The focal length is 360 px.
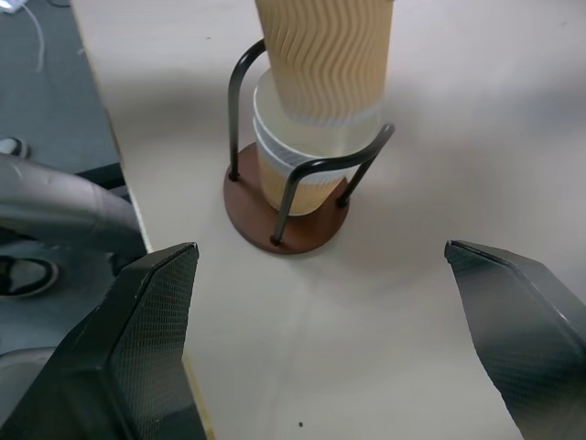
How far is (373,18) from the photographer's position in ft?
0.418

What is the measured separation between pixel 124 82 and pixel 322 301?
26.4cm

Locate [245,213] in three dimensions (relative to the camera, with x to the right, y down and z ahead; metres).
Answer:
(-0.034, -0.005, 0.294)

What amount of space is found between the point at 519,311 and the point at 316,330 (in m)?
0.213

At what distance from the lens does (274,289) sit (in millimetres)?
279

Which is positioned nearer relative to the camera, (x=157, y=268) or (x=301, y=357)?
(x=157, y=268)

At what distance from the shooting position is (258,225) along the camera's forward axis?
11.46 inches

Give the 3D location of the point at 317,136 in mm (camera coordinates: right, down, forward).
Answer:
(14, -42, 181)

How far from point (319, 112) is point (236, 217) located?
14.5cm

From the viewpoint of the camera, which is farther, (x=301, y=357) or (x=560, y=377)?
(x=301, y=357)

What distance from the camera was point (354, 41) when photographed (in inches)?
5.20

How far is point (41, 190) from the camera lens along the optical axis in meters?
0.428

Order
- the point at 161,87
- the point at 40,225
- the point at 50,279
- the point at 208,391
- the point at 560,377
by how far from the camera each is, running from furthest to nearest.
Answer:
1. the point at 50,279
2. the point at 40,225
3. the point at 161,87
4. the point at 208,391
5. the point at 560,377

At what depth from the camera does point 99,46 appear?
340mm

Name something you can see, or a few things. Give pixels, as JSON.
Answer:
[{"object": "wire cup holder", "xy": [287, 225]}]

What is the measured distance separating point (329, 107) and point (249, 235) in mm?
148

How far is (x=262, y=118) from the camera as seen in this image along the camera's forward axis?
0.191 meters

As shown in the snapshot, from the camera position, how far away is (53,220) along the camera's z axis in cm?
44.2
